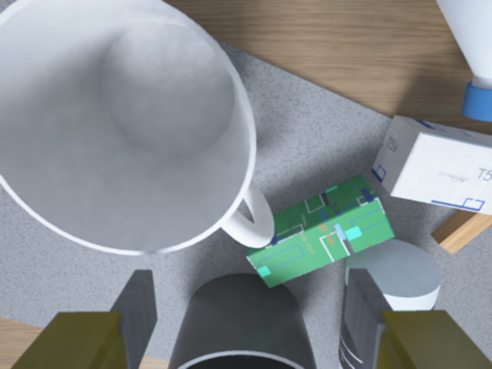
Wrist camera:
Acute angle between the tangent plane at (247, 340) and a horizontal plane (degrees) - 89 deg
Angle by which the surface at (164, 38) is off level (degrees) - 0 deg
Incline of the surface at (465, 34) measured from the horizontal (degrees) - 85 deg
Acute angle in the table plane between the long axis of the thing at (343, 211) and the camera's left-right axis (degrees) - 30 deg
